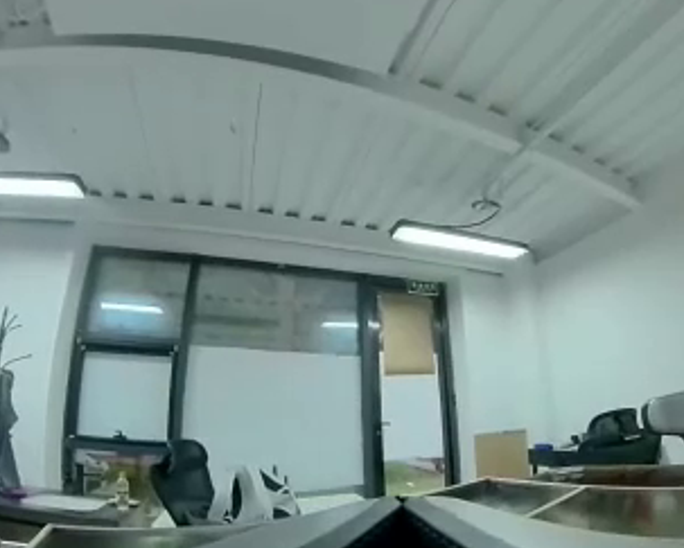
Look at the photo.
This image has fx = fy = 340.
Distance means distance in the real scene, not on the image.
From pixel (310, 359), how far is pixel (226, 346)? Roughly is fine.

0.8 metres.

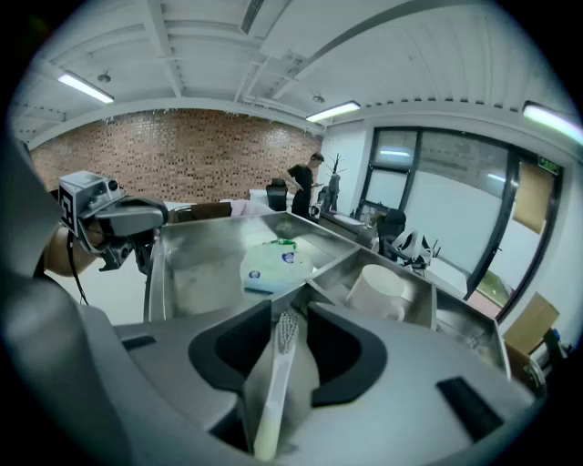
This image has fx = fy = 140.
From pixel (191, 127), how far is pixel (332, 266)? Roughly is fine.

3.8 metres.

